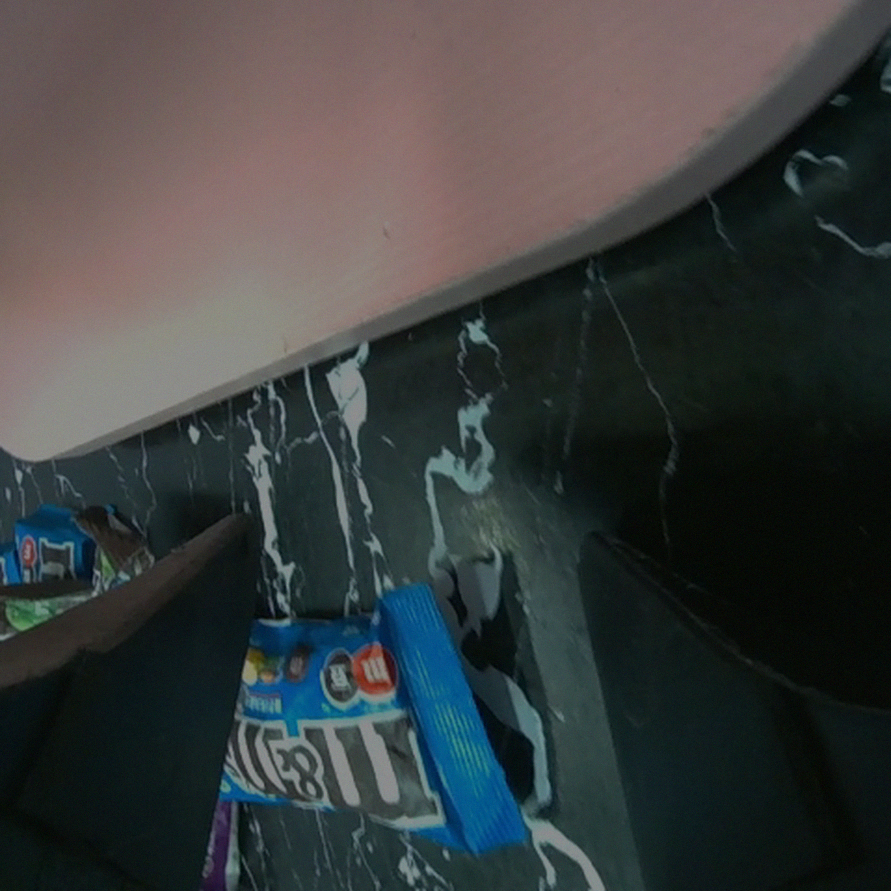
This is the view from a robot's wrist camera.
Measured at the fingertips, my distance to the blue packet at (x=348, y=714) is 0.054 m.
